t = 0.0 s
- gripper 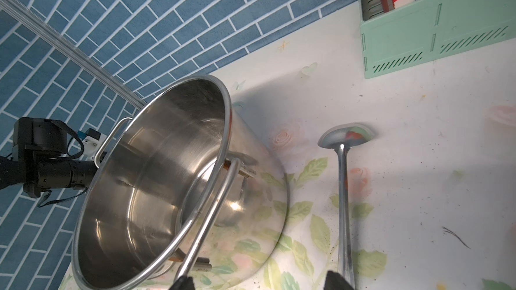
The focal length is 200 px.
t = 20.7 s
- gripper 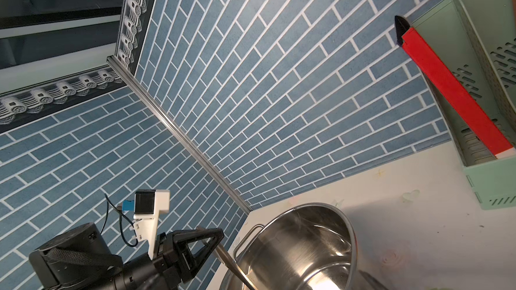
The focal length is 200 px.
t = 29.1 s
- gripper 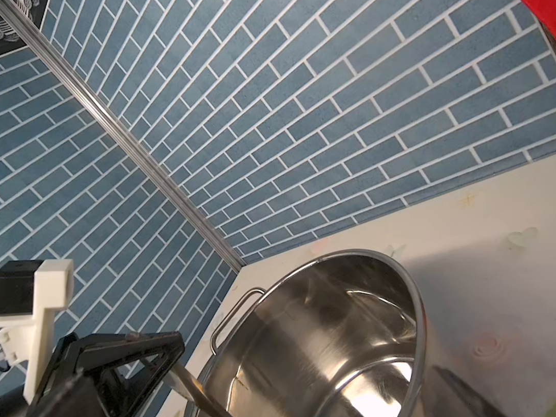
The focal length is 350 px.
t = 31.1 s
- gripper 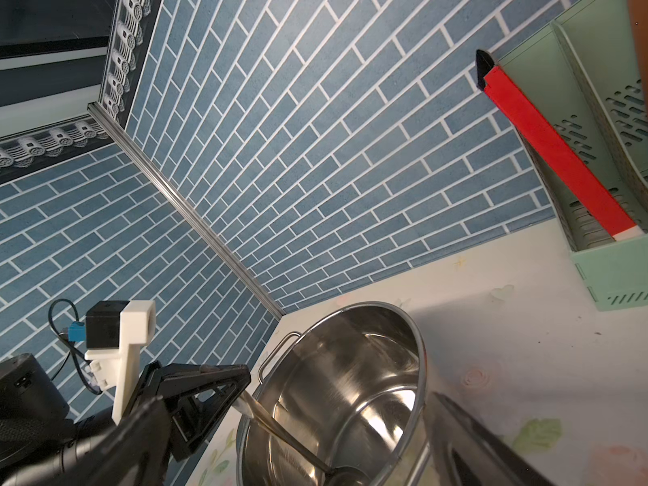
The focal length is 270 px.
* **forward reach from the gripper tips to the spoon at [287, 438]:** 13.9cm
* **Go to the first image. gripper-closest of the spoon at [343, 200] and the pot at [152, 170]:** the spoon
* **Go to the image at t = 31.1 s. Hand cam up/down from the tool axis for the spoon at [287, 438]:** down
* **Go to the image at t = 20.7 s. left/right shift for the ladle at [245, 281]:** left by 1.7cm
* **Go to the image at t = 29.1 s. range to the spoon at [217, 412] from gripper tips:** 27.3cm
